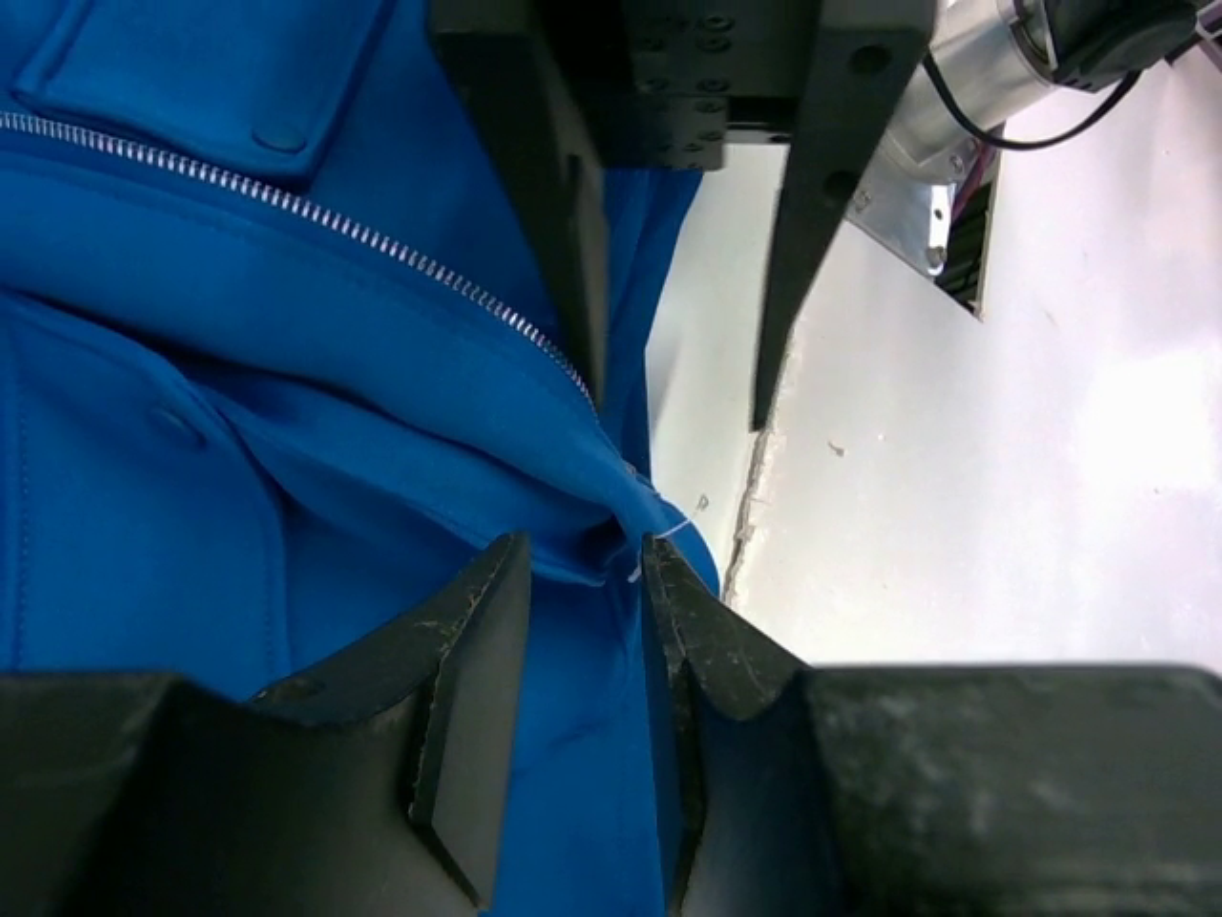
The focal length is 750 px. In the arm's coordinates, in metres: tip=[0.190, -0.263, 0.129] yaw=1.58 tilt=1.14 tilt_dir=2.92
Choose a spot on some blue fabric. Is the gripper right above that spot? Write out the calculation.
Blue fabric: at (270, 428)
Where the gripper would land: (440, 583)
Gap right in the image ≈ -0.058 m
Gap up in the image ≈ 0.034 m
Image right, in the arm's axes = (cos(yaw), sin(yaw)) = (cos(1.58), sin(1.58)) = (-0.009, 1.000)
Image up, in the arm's axes = (-sin(yaw), cos(yaw)) = (-1.000, -0.009)
Move = gap right × image right + gap up × image up = -0.058 × (-0.009, 1.000) + 0.034 × (-1.000, -0.009) = (-0.033, -0.058) m
Target = tip + move = (0.190, -0.263) + (-0.033, -0.058) = (0.157, -0.321) m
Length of the move = √((-0.033)² + (-0.058)²) = 0.067 m
Lined up (within 0.02 m)? 0.067 ≥ 0.02, so no
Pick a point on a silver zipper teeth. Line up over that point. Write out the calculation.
Silver zipper teeth: at (86, 138)
Where the gripper would land: (440, 583)
Gap right in the image ≈ -0.103 m
Gap up in the image ≈ 0.095 m
Image right, in the arm's axes = (cos(yaw), sin(yaw)) = (cos(1.58), sin(1.58)) = (-0.009, 1.000)
Image up, in the arm's axes = (-sin(yaw), cos(yaw)) = (-1.000, -0.009)
Move = gap right × image right + gap up × image up = -0.103 × (-0.009, 1.000) + 0.095 × (-1.000, -0.009) = (-0.094, -0.104) m
Target = tip + move = (0.190, -0.263) + (-0.094, -0.104) = (0.096, -0.367) m
Length of the move = √((-0.094)² + (-0.104)²) = 0.140 m
Lined up to begin with (within 0.02 m)? 0.140 ≥ 0.02, so no
